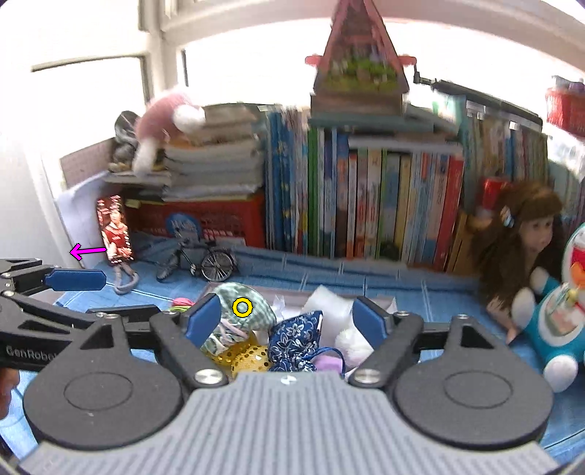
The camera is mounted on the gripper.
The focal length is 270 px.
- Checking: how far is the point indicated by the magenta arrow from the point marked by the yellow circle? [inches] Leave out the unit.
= 18.3
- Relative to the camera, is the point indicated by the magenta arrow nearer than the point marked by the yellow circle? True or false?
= false
